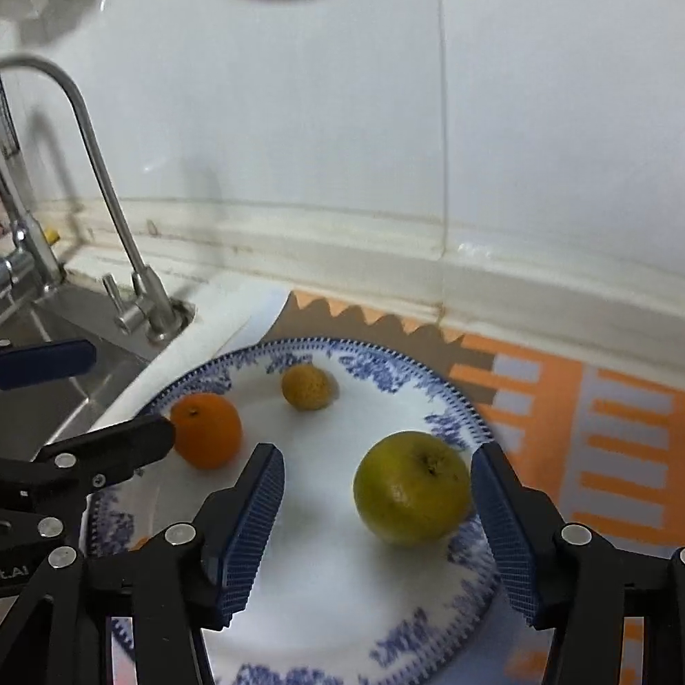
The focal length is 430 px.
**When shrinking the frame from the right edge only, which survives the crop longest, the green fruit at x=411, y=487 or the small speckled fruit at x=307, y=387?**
the small speckled fruit

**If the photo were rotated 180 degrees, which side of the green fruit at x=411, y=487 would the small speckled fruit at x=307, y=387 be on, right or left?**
right

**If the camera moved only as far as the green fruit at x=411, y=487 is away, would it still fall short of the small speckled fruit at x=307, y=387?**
yes

